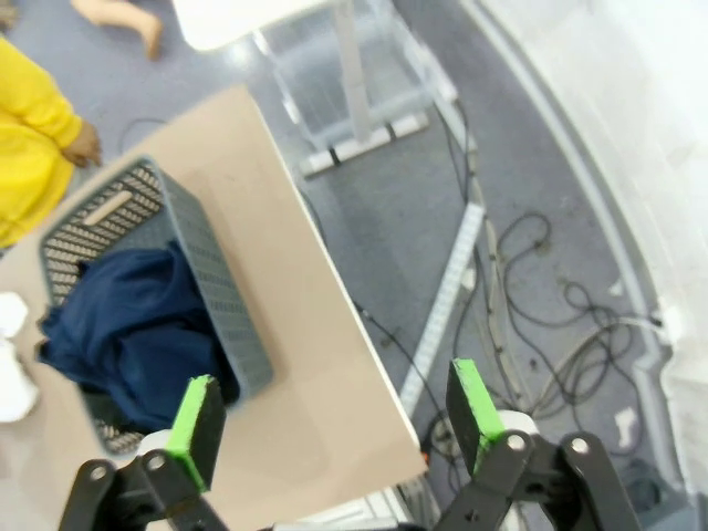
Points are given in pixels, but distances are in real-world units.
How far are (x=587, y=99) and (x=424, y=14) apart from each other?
0.800m

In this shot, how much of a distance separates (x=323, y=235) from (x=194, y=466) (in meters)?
1.341

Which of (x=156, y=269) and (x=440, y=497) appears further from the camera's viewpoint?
(x=440, y=497)

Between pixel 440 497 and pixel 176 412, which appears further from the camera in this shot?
pixel 440 497

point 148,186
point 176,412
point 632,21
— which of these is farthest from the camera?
point 632,21

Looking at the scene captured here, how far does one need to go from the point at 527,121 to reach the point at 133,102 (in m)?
1.732

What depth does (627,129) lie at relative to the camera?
101.0 cm

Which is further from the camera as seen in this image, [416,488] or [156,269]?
[416,488]

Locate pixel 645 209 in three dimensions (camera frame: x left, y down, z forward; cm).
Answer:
(-98.2, -22.5, 109.2)

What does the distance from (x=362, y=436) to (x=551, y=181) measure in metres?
1.253

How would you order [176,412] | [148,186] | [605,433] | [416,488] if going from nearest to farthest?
[176,412]
[148,186]
[416,488]
[605,433]

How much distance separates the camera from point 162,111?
1555 mm

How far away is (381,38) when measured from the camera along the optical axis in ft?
4.699

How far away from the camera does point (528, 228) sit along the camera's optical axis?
133.7 centimetres

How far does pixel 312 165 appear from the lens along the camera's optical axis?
1.433 metres

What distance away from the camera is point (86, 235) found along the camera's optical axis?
473mm

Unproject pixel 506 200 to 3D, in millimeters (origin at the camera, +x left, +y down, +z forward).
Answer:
(-545, -270, 1355)

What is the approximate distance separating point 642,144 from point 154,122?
1.890 m

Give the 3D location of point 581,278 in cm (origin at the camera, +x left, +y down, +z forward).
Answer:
(-82.1, 0.6, 129.6)

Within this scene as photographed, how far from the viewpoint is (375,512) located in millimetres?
595

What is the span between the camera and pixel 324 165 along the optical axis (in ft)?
4.691

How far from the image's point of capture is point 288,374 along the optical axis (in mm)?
491

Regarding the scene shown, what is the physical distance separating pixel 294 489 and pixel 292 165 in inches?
47.92
